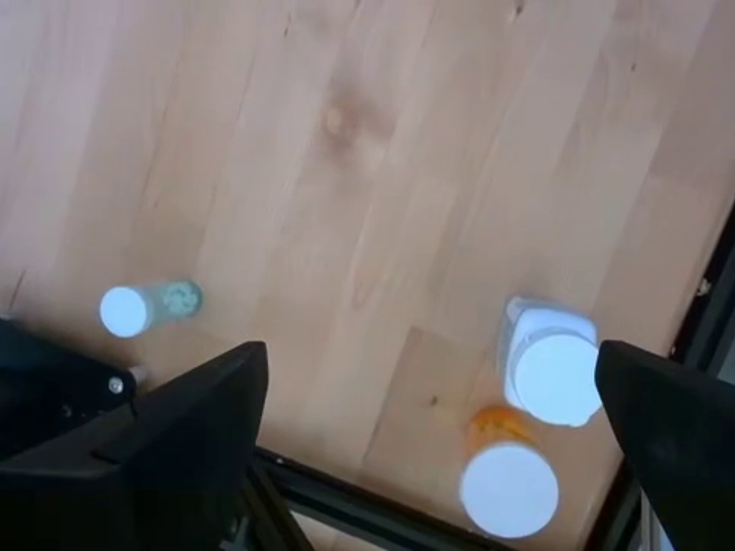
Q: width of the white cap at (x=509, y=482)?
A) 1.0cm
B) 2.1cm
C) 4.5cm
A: C
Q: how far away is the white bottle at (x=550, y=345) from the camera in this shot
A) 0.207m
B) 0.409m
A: A
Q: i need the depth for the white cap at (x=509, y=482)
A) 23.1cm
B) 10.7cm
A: A
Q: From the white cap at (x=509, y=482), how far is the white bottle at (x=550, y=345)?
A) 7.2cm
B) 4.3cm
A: A
